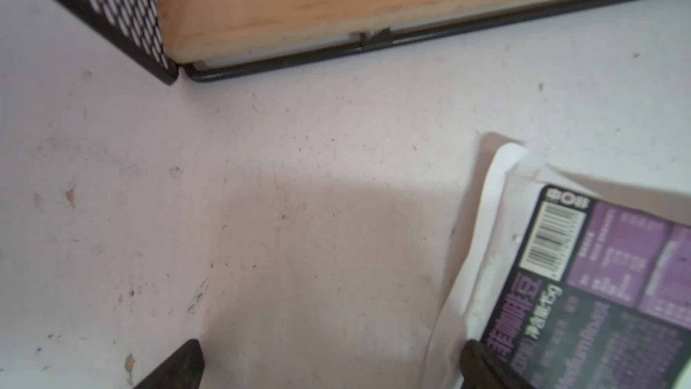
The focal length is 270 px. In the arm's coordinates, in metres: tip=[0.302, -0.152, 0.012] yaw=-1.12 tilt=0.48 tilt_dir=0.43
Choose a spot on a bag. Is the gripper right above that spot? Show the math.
Bag: pixel (606, 300)
Where the gripper would land: (329, 351)
Error right in the picture ≈ 0.092 m
Error up in the picture ≈ 0.021 m
Picture right, in the arm's axes = (cos(yaw), sin(yaw)) = (cos(-1.12), sin(-1.12)) = (0.436, -0.900)
Picture up, in the arm's axes = (-sin(yaw), cos(yaw)) = (0.900, 0.436)
Move = error right × picture right + error up × picture up = 0.092 × (0.436, -0.900) + 0.021 × (0.900, 0.436) = (0.059, -0.074) m
Target = tip + move = (0.302, -0.152) + (0.059, -0.074) = (0.361, -0.226) m
Distance to move = √(0.059² + (-0.074)²) = 0.095 m
Lined up (within 0.02 m)? 0.095 ≥ 0.02, so no
